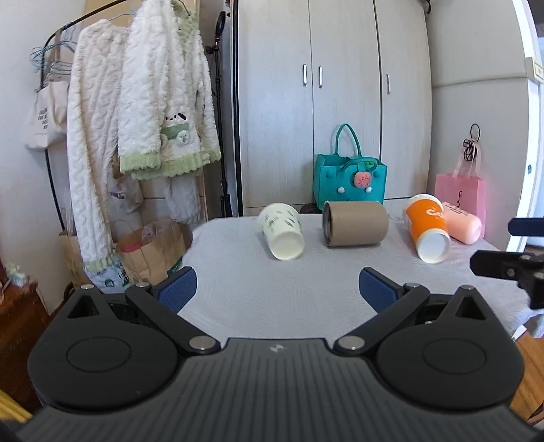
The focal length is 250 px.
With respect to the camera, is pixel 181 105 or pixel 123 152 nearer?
pixel 123 152

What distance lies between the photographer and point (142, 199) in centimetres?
116.9

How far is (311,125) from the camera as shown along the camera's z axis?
1.046 metres

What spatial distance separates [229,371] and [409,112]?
1.341 metres

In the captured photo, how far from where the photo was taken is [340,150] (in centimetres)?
108.4

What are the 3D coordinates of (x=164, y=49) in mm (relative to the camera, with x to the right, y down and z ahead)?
(-308, -448, 558)

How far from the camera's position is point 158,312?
0.236 ft

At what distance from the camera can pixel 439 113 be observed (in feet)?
3.476

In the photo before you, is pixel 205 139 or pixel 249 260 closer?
pixel 249 260

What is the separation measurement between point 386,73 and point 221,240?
109.8 centimetres

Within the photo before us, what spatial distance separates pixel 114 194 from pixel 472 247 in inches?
53.81

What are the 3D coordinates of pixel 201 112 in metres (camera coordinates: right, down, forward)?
(-0.289, -0.383, 0.920)

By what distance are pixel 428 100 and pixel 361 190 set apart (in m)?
0.692

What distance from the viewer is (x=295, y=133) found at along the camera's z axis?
1051 mm

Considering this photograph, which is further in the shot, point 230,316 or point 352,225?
point 352,225

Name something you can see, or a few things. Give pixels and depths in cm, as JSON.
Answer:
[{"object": "white cloth-covered table", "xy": [258, 292], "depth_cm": 30.3}, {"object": "pale grey wardrobe", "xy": [340, 102], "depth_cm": 102.5}]

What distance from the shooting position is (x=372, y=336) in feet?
0.200

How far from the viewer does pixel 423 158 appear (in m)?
1.168
